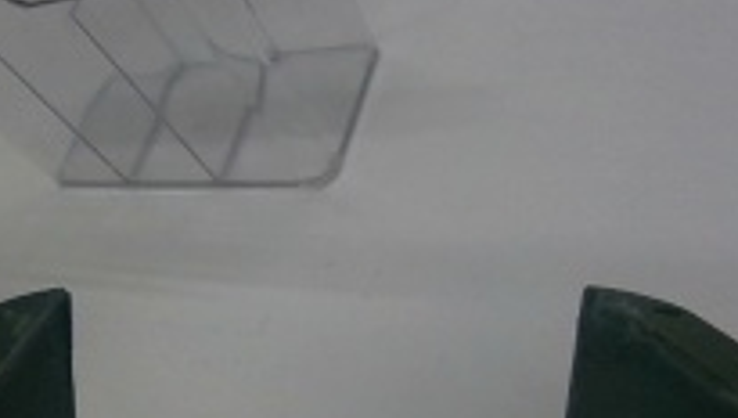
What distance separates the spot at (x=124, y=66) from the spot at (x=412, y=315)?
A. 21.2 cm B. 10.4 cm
B
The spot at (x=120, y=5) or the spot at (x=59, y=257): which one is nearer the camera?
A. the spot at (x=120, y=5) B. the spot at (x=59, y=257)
A
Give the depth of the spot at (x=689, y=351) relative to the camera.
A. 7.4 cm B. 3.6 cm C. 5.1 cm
A
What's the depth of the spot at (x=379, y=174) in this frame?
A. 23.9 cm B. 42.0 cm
A
